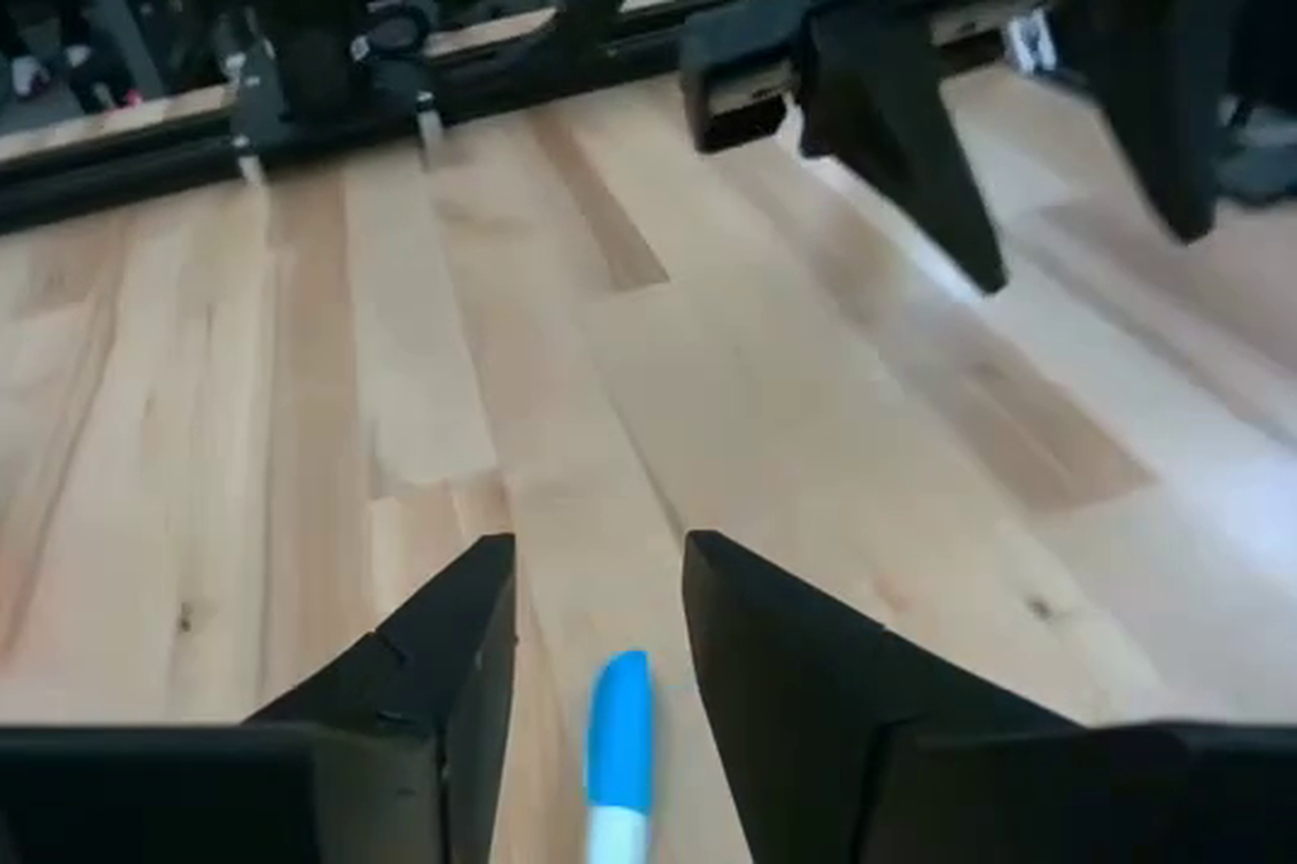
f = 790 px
The width across the blue cap works out to 1.4 cm.
The maximum extent of the blue cap is roughly 3.4 cm.
